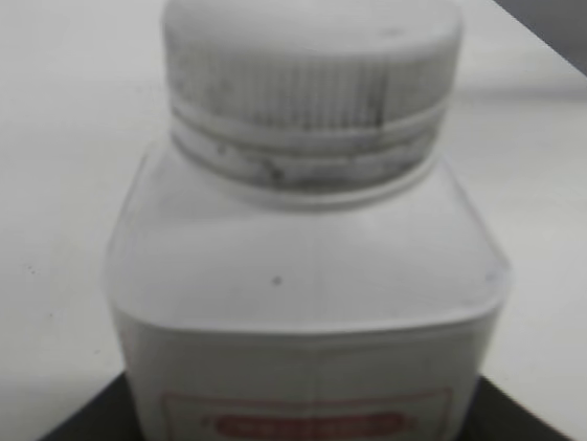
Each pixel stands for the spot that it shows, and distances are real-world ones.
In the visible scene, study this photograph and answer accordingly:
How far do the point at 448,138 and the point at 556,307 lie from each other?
0.137 m

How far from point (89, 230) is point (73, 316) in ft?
0.171

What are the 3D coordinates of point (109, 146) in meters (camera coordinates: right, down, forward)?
(-0.104, -0.042, 0.288)

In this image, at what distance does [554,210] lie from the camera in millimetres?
251

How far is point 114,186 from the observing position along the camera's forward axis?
25.4cm

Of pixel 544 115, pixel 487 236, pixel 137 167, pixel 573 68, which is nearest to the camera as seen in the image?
pixel 487 236

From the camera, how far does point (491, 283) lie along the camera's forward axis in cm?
20.7

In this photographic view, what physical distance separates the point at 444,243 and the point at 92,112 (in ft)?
0.746

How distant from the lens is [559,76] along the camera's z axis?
1.269ft

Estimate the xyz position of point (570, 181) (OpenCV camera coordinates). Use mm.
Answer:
(144, -20, 272)

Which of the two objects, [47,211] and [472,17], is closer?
[47,211]

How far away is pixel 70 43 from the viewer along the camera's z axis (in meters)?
0.419

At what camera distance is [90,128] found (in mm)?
305

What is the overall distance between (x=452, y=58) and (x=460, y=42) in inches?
1.44

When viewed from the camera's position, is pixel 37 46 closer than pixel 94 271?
No

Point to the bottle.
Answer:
[306,318]

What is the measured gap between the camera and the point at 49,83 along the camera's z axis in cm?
35.5

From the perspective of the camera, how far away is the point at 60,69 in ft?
1.234
